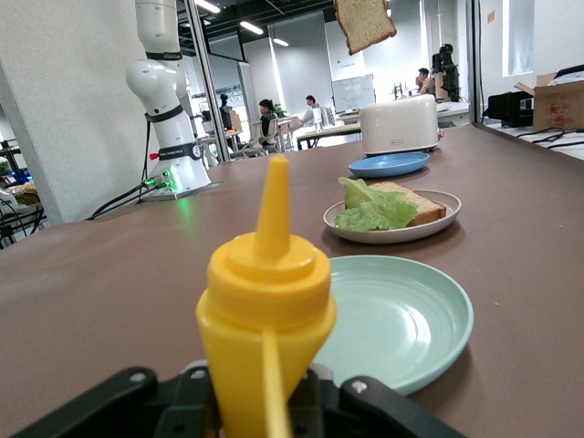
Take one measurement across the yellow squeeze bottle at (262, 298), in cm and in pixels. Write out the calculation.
True span ≈ 3.9 cm
Endpoints: (197, 307), (329, 289)
Span in the image = √((329 - 197)² + (307 - 289)²) = 133 px
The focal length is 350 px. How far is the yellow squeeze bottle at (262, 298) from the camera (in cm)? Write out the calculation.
Distance from the camera = focal length · true span / span in the image = 350 · 3.9 / 133 = 10.3 cm
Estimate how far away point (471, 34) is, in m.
1.380
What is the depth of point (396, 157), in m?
0.964
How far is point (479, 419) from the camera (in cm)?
20.3
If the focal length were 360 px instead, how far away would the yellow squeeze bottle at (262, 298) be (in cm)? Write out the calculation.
Distance from the camera = focal length · true span / span in the image = 360 · 3.9 / 133 = 10.6 cm
